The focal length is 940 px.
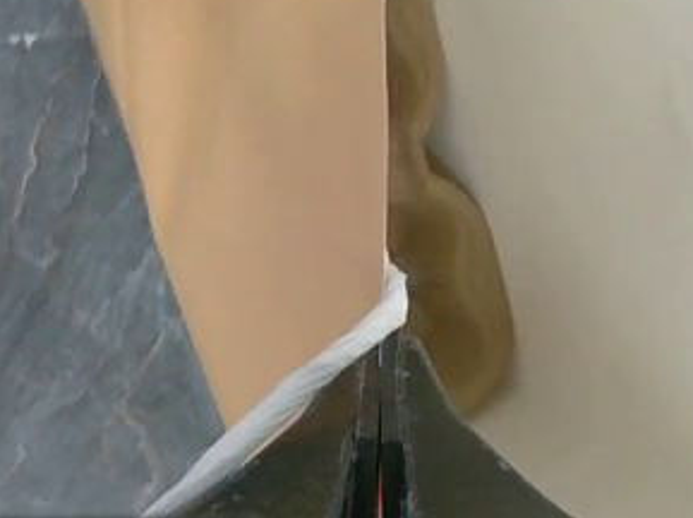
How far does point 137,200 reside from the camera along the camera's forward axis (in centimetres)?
43.1

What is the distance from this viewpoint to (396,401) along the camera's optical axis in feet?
0.371

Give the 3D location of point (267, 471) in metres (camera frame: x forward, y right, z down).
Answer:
(0.092, -0.008, 0.021)

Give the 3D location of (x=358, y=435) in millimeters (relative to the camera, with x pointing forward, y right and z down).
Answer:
(102, 1, 19)

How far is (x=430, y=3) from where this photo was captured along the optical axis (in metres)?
0.296

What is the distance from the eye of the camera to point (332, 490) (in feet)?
0.283

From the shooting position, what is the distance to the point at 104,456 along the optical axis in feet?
1.466

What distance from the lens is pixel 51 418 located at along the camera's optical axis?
44.4cm

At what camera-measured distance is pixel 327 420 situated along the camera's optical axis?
4.19 inches

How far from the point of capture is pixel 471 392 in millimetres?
288

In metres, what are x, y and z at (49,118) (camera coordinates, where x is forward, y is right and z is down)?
(0.426, -0.133, -0.063)

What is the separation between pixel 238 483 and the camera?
9.0cm
